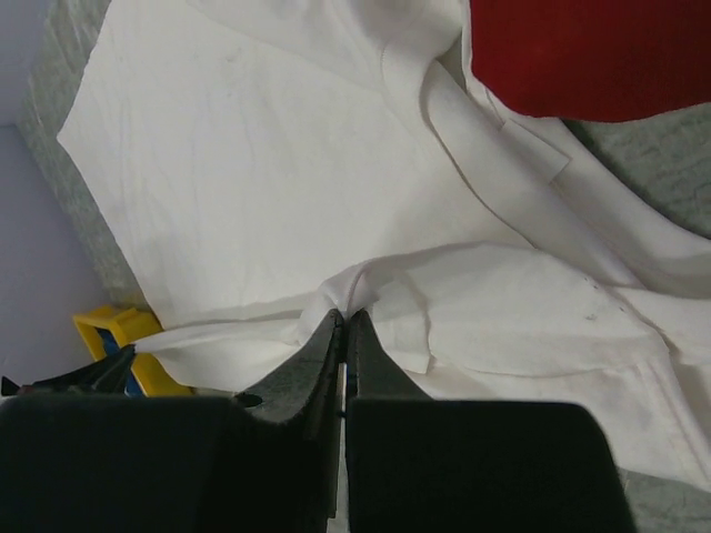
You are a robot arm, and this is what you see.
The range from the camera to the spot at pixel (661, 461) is 18.9 cm.
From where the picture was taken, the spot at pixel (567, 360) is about 21.6 cm away.
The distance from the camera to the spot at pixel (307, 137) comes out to 27.9 cm.
